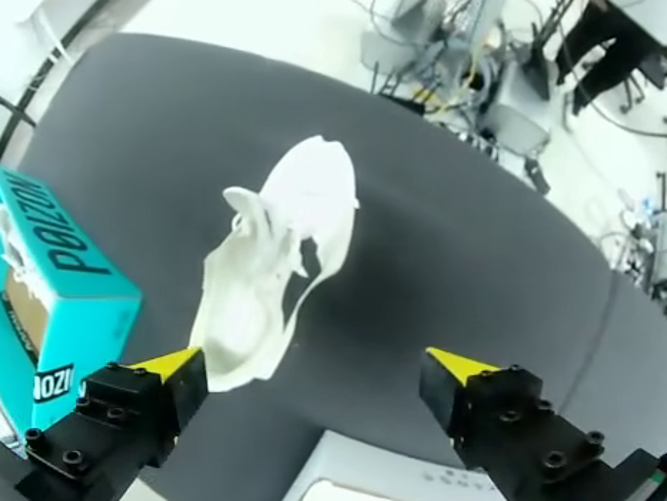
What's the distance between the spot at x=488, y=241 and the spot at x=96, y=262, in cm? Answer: 52.0 cm.
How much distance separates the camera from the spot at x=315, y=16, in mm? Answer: 1271 mm.
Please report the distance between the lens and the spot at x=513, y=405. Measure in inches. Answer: 2.4 in.
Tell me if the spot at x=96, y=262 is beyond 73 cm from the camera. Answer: No.
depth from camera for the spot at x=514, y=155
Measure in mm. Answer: 1013 mm.
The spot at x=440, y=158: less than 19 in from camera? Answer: Yes.
